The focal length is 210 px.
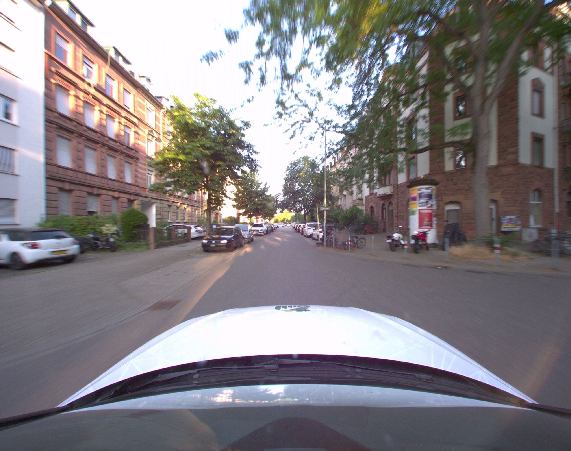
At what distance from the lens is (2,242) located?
7708 mm

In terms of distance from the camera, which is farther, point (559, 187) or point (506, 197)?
point (559, 187)

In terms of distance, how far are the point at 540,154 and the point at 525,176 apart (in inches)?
118

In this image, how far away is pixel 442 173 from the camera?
16.9 meters

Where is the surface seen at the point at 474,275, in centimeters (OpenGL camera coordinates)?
(554, -151, -640)

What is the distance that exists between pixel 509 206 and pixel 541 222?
162 inches

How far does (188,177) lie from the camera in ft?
39.5

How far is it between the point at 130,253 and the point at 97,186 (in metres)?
9.59

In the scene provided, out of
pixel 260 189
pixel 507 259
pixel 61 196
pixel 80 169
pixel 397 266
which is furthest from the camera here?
pixel 260 189

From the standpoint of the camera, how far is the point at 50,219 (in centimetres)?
1339

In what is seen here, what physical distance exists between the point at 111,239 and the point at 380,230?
81.8ft

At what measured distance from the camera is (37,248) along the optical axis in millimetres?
7676

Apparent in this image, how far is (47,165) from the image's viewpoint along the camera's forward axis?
13.6 meters

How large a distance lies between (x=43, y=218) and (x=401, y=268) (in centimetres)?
2008

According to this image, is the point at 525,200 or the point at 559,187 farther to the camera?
the point at 559,187

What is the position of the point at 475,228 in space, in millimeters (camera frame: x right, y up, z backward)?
(8960, -191, -10299)

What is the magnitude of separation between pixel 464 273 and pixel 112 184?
2459 centimetres

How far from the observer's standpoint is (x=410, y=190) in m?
13.4

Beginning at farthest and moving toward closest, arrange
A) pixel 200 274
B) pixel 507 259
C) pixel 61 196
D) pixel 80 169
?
pixel 80 169
pixel 61 196
pixel 507 259
pixel 200 274

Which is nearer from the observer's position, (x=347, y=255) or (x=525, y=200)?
(x=347, y=255)

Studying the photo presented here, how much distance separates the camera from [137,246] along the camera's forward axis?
13.2 metres

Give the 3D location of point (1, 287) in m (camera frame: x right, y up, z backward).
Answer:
(-7.44, -1.62, -5.51)

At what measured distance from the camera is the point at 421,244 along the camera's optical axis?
10851mm
